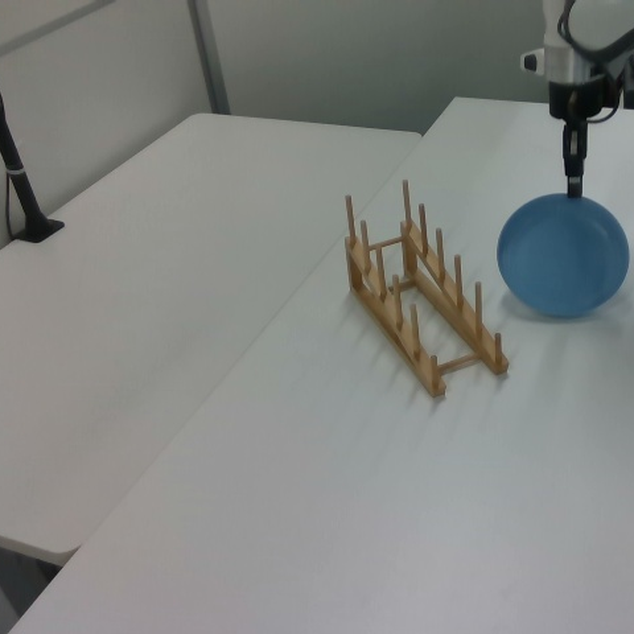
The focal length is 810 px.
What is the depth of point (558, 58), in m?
1.106
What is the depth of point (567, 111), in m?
1.144
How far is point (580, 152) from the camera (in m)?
1.145
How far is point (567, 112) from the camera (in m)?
1.145
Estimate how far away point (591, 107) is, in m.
1.140
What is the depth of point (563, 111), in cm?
114.8
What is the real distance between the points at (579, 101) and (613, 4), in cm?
19.9
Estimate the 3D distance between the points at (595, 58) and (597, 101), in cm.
14.6
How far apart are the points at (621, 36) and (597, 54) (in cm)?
3.9
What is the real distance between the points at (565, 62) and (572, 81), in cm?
2.7
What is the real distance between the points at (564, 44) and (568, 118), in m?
0.104
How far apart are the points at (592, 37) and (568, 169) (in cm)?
24.6
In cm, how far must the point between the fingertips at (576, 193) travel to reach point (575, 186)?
2.3
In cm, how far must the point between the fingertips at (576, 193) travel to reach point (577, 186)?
2.3
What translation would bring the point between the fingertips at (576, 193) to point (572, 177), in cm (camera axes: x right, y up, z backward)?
-1.2, 2.0, 2.8
